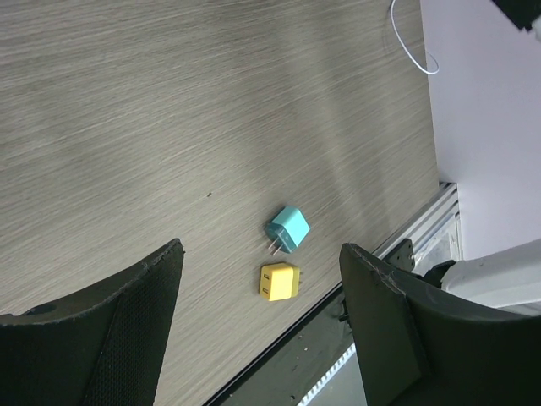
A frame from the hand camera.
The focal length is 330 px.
How much further along its pointing direction must the tool tip go to reach the level of the teal plug in m? Number only.
0.154

Could you work out how far sideways the hand needs to shift to line up with the teal plug in m?
right: 0.026

How far away is the yellow cube from the hand's fingertips in m? Number only.
0.272

